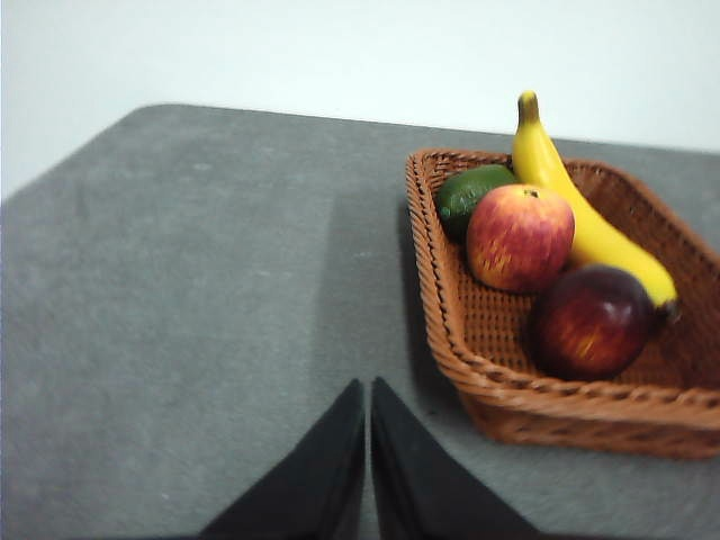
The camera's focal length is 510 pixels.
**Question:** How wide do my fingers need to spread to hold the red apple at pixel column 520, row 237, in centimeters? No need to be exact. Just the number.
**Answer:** 7

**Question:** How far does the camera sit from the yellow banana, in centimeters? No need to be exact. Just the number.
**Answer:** 40

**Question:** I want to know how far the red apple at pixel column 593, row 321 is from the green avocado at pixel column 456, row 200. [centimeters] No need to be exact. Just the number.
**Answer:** 16

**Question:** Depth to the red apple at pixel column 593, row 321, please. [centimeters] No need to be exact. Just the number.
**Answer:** 26

